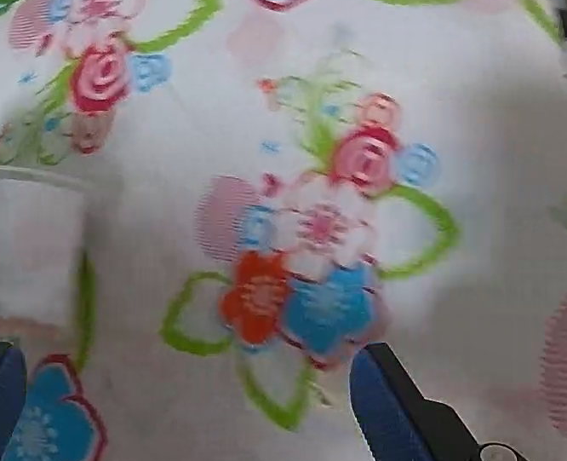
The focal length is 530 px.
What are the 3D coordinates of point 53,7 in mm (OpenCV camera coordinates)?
(-158, -159, 321)

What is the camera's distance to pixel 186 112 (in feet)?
0.811

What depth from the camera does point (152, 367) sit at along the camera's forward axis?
0.714 feet

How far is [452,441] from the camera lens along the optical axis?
0.084 metres

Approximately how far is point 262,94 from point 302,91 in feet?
0.064

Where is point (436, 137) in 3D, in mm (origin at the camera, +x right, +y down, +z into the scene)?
(61, -36, 199)

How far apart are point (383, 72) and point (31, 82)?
0.227 m

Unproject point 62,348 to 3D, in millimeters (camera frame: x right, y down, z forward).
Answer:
(-107, 60, 238)

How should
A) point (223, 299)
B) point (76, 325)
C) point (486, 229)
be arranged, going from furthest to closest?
point (76, 325)
point (223, 299)
point (486, 229)

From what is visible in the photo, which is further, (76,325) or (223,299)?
(76,325)

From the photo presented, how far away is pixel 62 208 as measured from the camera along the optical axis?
222mm

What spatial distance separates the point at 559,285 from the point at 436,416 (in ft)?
0.345

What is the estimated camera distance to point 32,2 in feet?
1.100

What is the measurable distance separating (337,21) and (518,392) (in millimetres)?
174

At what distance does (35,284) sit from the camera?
0.702 ft

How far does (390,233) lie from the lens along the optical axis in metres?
0.196

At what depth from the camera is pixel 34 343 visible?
0.246 meters

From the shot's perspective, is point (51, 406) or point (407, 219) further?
point (51, 406)

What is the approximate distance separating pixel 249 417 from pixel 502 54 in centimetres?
17.7

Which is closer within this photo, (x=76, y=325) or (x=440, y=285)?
(x=440, y=285)

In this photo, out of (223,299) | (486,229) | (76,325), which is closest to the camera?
(486,229)

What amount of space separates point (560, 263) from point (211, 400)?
144mm

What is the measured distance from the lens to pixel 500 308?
6.85 inches
